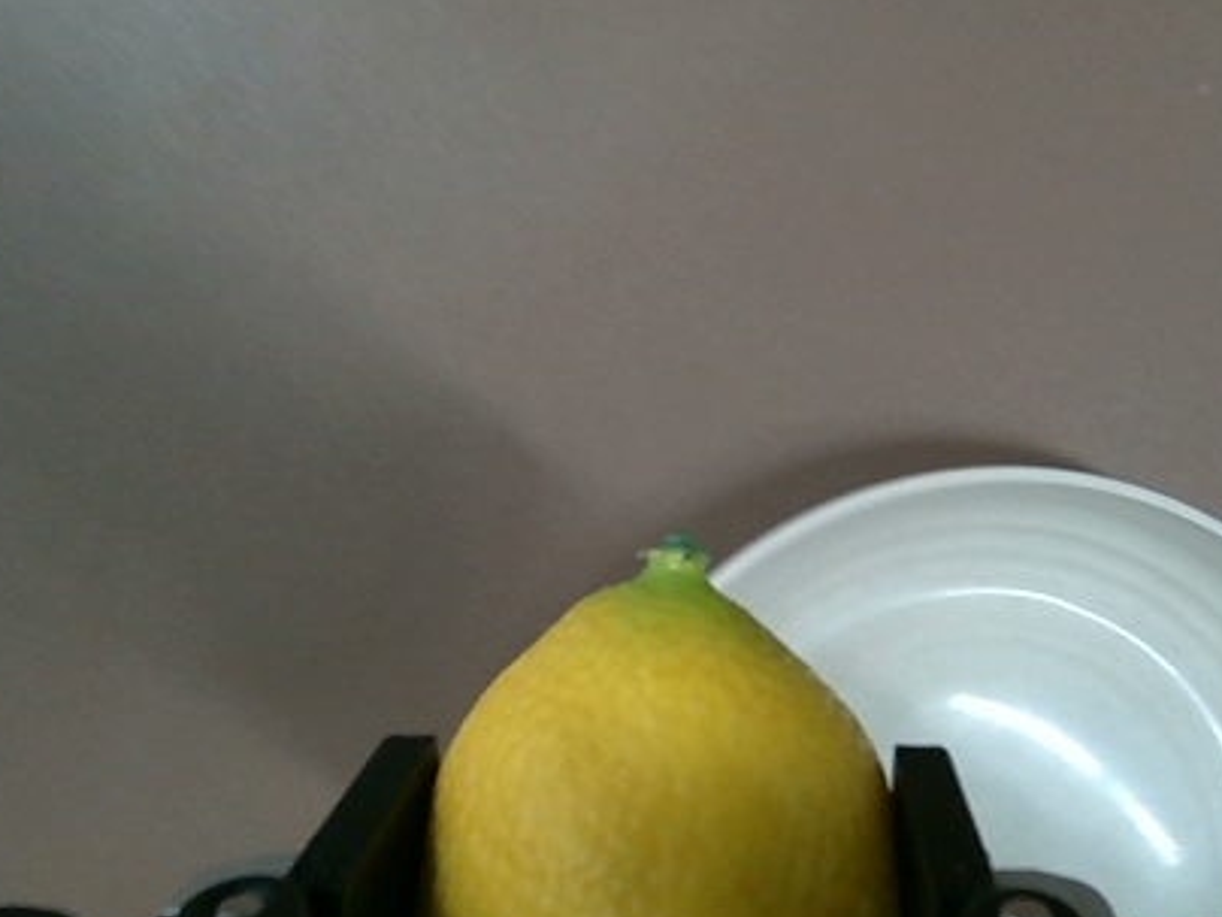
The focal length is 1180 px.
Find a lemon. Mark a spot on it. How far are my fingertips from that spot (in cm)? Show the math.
Where the fingertips would meet: at (664, 831), depth ≈ 16.4 cm
Lemon: at (657, 912), depth ≈ 12.4 cm
Forward = object depth − fingertip depth = 12.4 − 16.4 = -4.0 cm
Right of the fingertips ≈ 0.2 cm
Down from the fingertips ≈ -0.7 cm
Straight-line distance = √(forward² + right² + down²) = √((-4.0)² + 0.2² + (-0.7)²) = 4.1 cm
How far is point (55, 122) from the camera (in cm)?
25.7
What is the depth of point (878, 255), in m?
0.272
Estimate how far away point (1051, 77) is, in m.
0.277
